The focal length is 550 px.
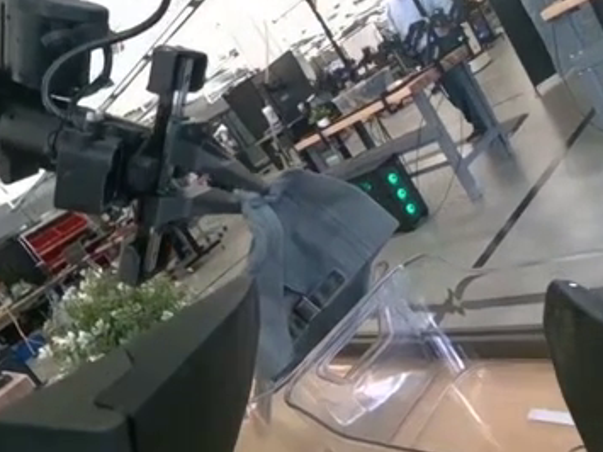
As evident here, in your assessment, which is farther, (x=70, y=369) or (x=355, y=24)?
(x=355, y=24)

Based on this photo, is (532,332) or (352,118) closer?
(532,332)

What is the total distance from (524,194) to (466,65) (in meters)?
0.963

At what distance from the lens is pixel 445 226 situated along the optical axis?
3.314 meters

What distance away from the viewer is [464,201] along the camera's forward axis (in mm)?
3488

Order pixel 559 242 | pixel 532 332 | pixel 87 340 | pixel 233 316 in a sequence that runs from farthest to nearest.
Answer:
pixel 559 242 > pixel 87 340 > pixel 532 332 > pixel 233 316

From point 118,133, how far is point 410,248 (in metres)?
3.073

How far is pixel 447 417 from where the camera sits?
0.417 meters

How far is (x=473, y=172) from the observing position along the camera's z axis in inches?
144.41

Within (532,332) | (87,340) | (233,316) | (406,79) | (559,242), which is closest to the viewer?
(233,316)

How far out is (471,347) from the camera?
45.2 cm

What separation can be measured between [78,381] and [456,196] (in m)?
3.747

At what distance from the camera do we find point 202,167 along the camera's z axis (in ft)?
1.381

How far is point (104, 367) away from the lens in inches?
2.78

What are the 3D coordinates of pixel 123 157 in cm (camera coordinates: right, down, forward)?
(-12.7, -5.0, 41.1)

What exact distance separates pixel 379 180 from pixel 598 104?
1.365 meters

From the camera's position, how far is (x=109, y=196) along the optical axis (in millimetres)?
408

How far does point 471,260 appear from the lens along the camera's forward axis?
2733mm

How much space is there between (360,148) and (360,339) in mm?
3352

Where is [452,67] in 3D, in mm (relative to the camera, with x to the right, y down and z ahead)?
(969, -1016, 3450)

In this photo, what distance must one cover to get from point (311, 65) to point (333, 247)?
3.459 metres

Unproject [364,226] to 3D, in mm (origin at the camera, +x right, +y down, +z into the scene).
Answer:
(53, 1, 460)

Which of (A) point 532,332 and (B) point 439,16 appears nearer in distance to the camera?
(A) point 532,332
